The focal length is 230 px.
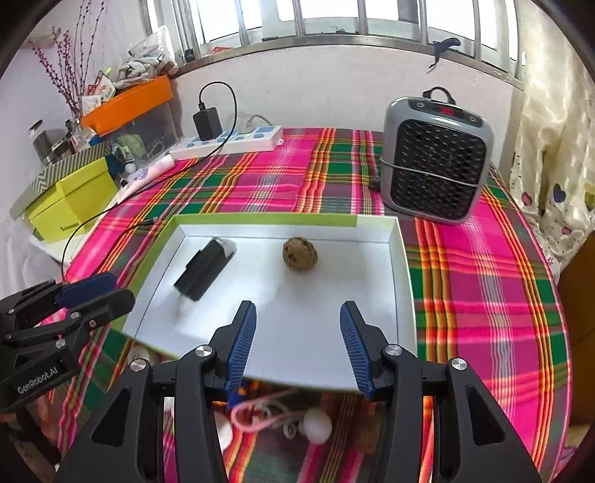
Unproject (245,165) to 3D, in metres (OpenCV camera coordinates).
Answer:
(-0.086, -0.142, 0.364)

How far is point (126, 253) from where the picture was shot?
0.855ft

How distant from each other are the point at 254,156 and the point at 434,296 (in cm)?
35.4

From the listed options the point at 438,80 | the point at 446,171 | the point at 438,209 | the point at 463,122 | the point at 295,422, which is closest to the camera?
the point at 295,422

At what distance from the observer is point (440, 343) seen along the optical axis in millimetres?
146

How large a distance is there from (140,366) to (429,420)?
0.180m

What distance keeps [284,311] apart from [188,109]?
25.20 inches

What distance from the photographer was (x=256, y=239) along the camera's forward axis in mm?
241

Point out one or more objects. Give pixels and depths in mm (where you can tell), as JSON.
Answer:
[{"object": "walnut", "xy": [300, 253], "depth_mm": 193}, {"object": "yellow-green box", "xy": [70, 203]}, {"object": "grey heater", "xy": [435, 160], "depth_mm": 176}]

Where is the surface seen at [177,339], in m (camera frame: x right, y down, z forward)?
(-0.106, 0.081, 0.174)

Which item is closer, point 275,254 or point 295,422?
point 295,422

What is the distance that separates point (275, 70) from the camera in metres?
0.416

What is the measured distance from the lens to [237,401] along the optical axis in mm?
125

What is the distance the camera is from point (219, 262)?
0.705 feet

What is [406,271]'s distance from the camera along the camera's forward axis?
159mm

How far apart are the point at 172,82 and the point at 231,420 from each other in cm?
74.6

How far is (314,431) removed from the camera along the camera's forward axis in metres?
0.104

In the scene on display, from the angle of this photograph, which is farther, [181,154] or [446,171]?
[181,154]
